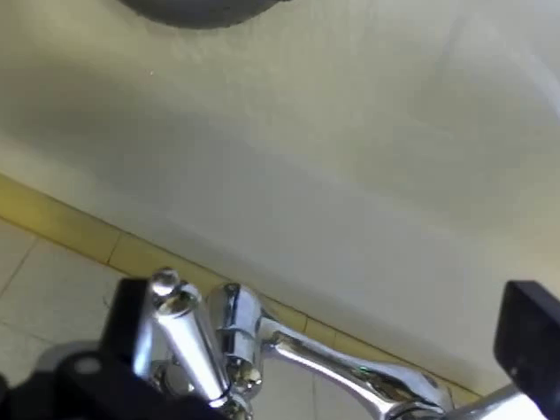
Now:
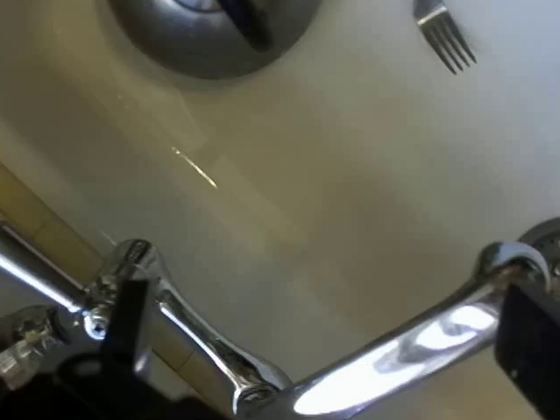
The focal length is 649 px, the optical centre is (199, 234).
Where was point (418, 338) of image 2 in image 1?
out of view
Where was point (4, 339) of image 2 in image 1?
hidden
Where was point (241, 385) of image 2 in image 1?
[386, 405]
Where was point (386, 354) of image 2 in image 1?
out of view
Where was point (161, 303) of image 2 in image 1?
[277, 345]
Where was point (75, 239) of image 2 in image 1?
[150, 250]
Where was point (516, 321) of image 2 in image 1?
on the gripper
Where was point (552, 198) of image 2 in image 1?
out of view
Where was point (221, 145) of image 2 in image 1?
[266, 81]
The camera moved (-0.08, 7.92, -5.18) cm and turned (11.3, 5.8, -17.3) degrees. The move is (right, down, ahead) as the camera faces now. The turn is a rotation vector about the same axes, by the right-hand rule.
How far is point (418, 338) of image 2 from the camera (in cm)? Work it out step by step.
Same point in image 1: out of view, so can't triangulate
Depth ≈ 26.8 cm
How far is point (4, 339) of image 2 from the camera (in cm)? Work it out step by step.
Same point in image 1: hidden, so can't triangulate
Depth ≈ 36.8 cm
